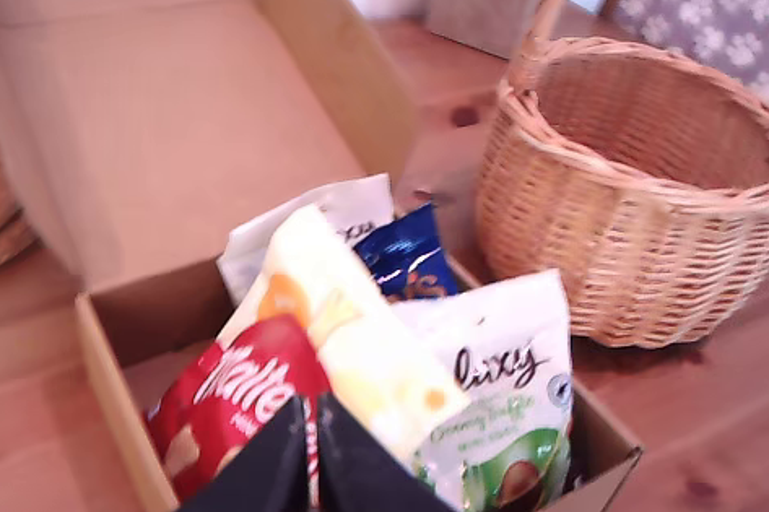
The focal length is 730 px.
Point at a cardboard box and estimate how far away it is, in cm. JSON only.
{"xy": [182, 77], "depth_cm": 46.3}
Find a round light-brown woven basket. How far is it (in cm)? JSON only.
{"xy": [634, 176], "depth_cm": 39.3}
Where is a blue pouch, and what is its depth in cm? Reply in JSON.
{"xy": [402, 252], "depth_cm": 39.2}
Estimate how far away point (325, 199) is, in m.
0.422
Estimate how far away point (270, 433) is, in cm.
11.3
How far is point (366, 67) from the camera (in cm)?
46.3
